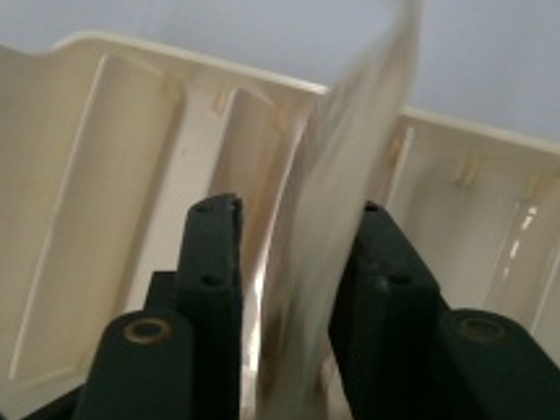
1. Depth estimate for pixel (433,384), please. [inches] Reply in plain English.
Seen from the camera, pixel (433,384) lies at a depth of 3.0 in.
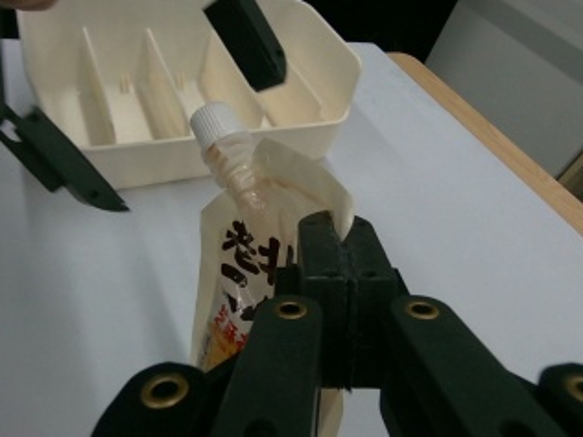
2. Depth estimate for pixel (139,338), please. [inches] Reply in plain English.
Seen from the camera, pixel (139,338) lies at a depth of 9.0 in.
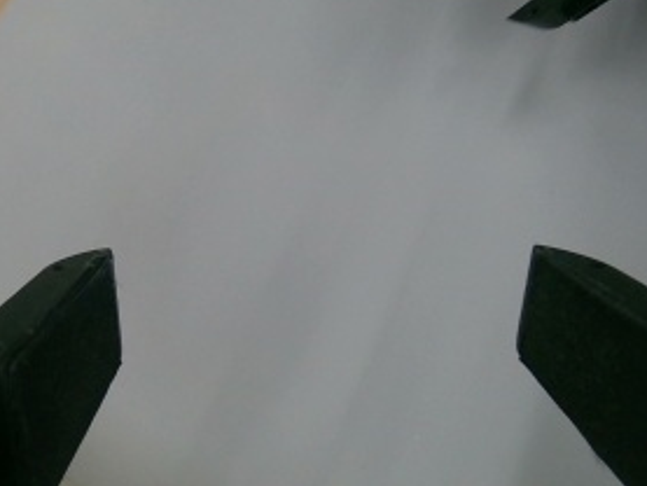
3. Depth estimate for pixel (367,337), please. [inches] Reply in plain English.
Seen from the camera, pixel (367,337) lies at a depth of 9.3 in.
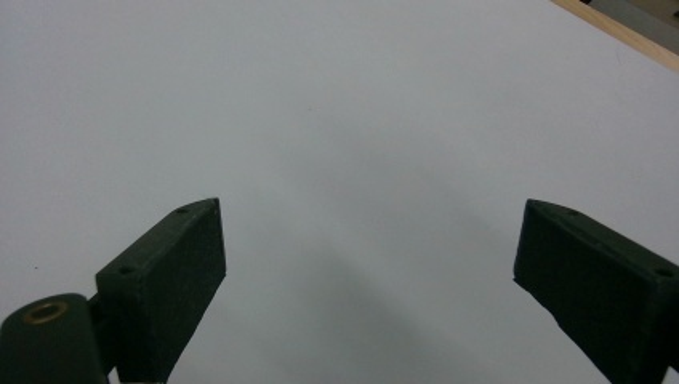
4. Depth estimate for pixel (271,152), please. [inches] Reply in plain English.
Seen from the camera, pixel (271,152) lies at a depth of 6.6 in.
